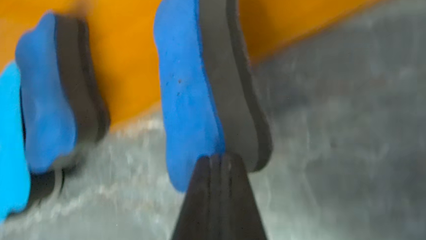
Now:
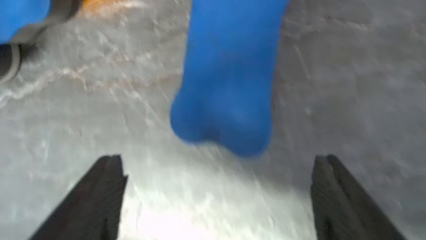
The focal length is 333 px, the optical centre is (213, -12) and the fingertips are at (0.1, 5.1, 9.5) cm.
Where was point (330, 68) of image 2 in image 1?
[340, 203]
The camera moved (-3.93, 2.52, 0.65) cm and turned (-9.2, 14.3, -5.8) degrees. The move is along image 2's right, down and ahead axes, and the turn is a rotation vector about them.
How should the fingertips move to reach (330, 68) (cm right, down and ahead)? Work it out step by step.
Match in image 1: (340, 203)
Lens distortion: small
Corrected for the turn = (340, 203) rotated by (9.2, -14.3, 5.8) degrees = (228, 131)
Shift in x = 228 - 330 = -102 px
Pixels from centre = 228 - 213 = 15 px
Depth = (focal length * move right - pixels from centre * move ahead) / shift = (333 * (-3.93) - 15 * 0.65) / (-102) = (-1308.69 - 9.75) / (-102) = -1318.44 / (-102) = 12.9 cm
Right of the camera: about 4.5 cm
Down from the camera: about 2.9 cm
From the fingertips = (right, down, depth) - fingertips = (4.5, 2.9, 12.9) - (0.1, 5.1, 9.5) = (4.4, -2.2, 3.4) cm
Between the fingers? no
